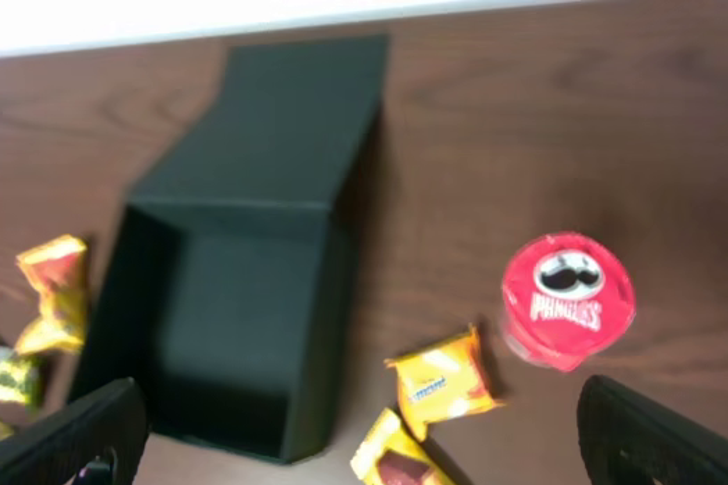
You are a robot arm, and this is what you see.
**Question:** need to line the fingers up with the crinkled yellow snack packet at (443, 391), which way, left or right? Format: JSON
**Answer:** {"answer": "right"}

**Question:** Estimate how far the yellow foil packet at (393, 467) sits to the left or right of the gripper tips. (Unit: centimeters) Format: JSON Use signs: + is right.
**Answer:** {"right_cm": 2.8}

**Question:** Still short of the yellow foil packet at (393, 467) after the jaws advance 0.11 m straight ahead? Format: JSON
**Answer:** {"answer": true}

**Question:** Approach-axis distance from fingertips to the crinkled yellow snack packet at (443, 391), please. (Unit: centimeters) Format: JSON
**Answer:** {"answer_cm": 18.5}

